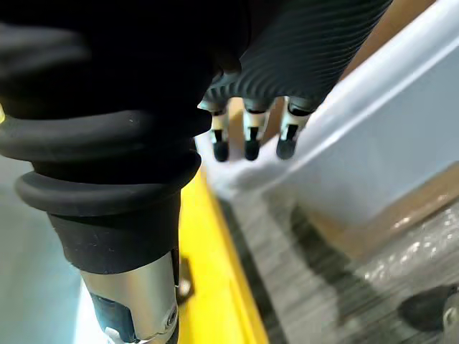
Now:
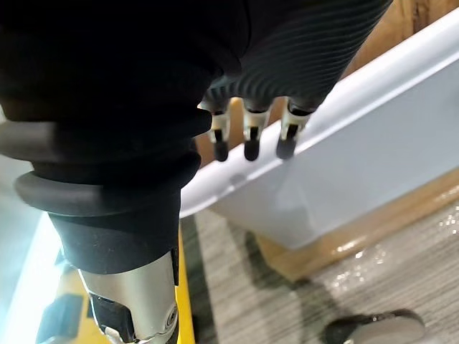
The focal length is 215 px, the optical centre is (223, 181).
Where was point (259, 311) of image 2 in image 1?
[320, 294]
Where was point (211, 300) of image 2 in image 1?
[266, 288]
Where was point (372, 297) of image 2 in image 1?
[449, 266]
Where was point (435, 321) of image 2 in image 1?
out of view
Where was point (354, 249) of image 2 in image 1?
[422, 218]
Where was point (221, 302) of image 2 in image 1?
[277, 289]
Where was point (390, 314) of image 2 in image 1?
out of view
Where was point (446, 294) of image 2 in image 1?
out of view
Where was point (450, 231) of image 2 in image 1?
out of view
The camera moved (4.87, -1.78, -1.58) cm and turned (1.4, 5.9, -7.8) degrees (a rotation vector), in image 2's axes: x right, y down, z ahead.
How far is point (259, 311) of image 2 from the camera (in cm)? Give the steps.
Match in image 1: (320, 294)
Lens distortion: small
Corrected for the turn = (320, 294) rotated by (-1.4, -5.9, 7.8) degrees = (280, 307)
Parallax in x = 280 − 259 = 21 px
Pixels from centre = 280 − 223 = 57 px
Depth = (focal length × move right − pixels from centre × move ahead) ÷ parallax = (215 × 4.87 − 57 × (-1.58)) ÷ 21 = (1047.05 − (-90.06)) ÷ 21 = 1137.11 ÷ 21 = 54.1 cm
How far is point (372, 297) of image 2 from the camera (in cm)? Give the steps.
Match in image 1: (449, 266)
Lens distortion: too large to triangulate
Depth by eye ≈ 46.7 cm
